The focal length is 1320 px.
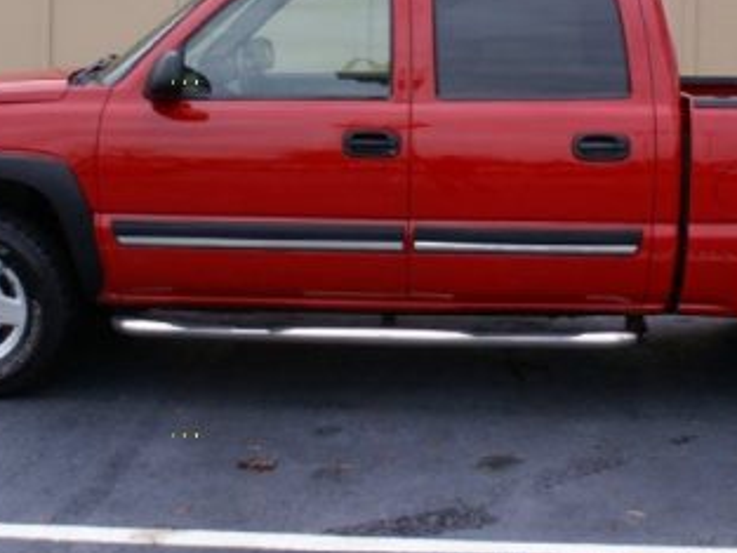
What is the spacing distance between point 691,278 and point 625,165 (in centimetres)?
54

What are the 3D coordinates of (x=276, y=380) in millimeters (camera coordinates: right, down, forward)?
(-416, 470, 6138)

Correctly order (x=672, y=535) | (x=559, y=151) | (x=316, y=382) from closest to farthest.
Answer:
(x=672, y=535), (x=559, y=151), (x=316, y=382)

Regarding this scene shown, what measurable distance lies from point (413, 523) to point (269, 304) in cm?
139

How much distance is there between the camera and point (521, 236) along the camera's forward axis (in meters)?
5.24

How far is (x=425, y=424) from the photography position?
18.1ft

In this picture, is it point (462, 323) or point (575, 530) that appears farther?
point (462, 323)

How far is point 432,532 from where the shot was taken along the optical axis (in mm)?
4414

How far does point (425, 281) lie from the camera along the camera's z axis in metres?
5.38

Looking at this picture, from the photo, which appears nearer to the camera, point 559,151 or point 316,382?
point 559,151

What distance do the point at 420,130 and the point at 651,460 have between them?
1.57m

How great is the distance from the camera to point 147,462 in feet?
16.8

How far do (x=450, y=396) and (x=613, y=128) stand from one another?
4.84ft

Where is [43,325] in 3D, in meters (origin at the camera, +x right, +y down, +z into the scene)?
(-1.34, 0.20, 5.60)

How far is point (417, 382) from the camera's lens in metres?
6.10

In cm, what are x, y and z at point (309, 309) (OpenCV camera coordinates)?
(-24, 14, 557)

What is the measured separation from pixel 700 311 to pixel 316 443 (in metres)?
1.63

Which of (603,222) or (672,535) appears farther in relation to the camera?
(603,222)

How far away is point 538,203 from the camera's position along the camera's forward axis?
205 inches

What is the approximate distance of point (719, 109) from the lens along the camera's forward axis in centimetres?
512

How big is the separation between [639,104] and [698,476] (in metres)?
1.46

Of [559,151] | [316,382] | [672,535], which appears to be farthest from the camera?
[316,382]

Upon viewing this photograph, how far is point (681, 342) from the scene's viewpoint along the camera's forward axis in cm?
684
